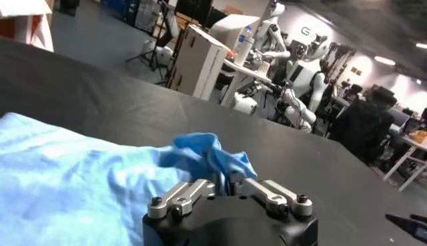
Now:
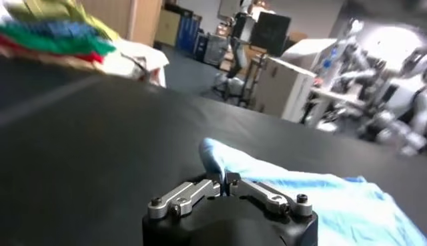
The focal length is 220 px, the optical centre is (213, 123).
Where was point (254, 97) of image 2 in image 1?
[175, 67]
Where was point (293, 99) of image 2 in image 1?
[206, 71]
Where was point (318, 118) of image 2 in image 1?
[234, 91]
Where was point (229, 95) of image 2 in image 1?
[158, 64]
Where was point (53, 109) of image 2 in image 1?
out of view
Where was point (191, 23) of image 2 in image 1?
out of view
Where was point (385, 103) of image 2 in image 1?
[292, 82]
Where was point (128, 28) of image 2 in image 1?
out of view
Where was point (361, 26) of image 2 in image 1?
[283, 8]
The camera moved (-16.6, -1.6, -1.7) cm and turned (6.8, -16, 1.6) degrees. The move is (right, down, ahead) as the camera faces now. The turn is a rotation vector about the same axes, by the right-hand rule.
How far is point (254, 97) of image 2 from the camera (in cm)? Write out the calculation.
Same point in image 1: (175, 67)
Lens distortion: small
With the camera's turn undone = (175, 67) rotated by (-6.8, 16, -1.6) degrees = (236, 95)
Shift in x = 236 - 254 = -18 px
Pixels from centre = 236 - 213 = 23 px
Depth = (focal length * move right - pixels from centre * move ahead) / shift = (220 * (-16.6) - 23 * (-1.7)) / (-18) = (-3652 - (-39.1)) / (-18) = -3612.9 / (-18) = 200.7 cm
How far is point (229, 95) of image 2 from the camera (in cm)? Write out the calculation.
Same point in image 1: (158, 64)
Lens distortion: small
With the camera's turn undone = (158, 64) rotated by (-6.8, 16, -1.6) degrees = (220, 93)
Shift in x = 220 - 229 = -9 px, too small to triangulate
Depth by eye ~ 372.7 cm
